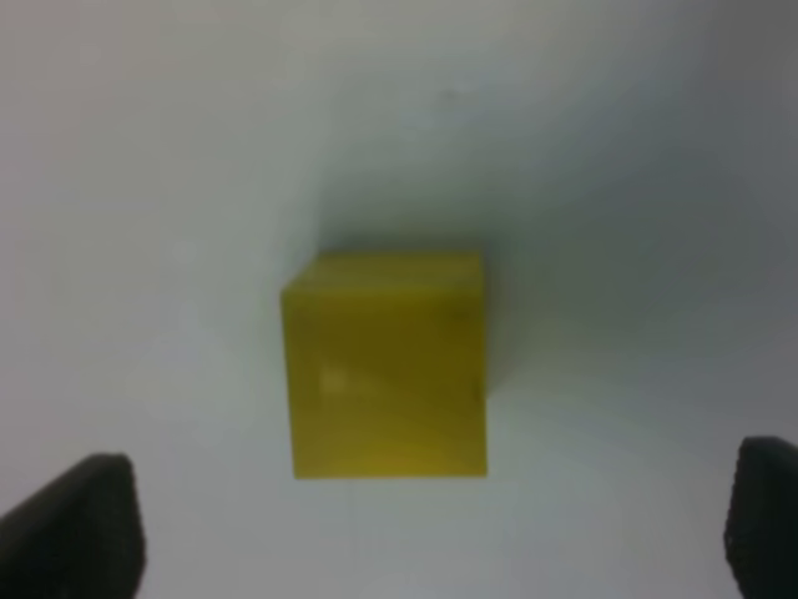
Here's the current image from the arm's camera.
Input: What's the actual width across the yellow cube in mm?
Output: 38 millimetres
